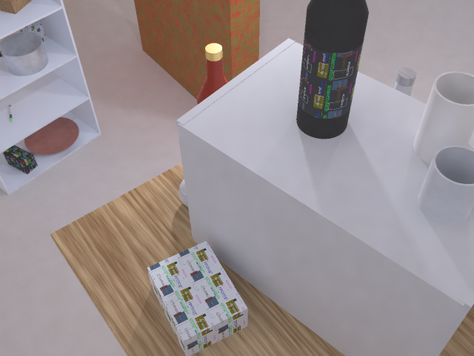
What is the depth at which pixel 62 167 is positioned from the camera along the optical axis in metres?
2.426

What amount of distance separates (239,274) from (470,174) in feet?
1.508

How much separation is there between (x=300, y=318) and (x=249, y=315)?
89mm

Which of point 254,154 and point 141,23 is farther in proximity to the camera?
point 141,23

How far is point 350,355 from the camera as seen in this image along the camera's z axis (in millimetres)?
864

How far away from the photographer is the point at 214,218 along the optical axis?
2.979 ft

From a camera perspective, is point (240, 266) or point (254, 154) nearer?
point (254, 154)

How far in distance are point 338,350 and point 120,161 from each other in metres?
1.756

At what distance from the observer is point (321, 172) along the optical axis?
2.395 feet

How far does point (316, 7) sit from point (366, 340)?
1.598 feet

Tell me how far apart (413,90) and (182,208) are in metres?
2.018

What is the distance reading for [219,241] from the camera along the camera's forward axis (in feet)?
3.118

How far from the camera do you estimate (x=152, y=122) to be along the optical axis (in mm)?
2614

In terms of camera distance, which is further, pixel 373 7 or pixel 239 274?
pixel 373 7

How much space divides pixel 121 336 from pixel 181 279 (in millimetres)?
142

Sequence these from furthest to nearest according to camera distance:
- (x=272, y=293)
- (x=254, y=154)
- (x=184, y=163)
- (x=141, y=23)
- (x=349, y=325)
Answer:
(x=141, y=23) → (x=272, y=293) → (x=184, y=163) → (x=349, y=325) → (x=254, y=154)

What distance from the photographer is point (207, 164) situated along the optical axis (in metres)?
0.811

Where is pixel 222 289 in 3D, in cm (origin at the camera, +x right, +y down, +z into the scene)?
(-2.4, 18.6, 88.8)

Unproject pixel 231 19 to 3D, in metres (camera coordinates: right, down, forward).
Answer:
(-0.022, -0.621, 2.085)

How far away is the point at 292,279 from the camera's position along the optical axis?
845 millimetres

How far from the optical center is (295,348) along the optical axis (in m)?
0.887

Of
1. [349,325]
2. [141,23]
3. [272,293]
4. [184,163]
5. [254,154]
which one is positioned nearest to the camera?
[254,154]

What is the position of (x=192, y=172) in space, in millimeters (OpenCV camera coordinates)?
(-73, -9, 862)
